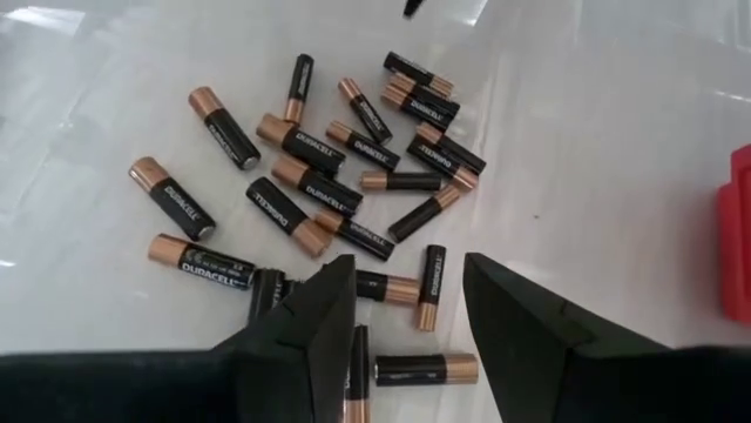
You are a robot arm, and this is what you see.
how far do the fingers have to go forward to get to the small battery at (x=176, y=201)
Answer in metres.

0.075

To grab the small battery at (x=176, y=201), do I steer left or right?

left

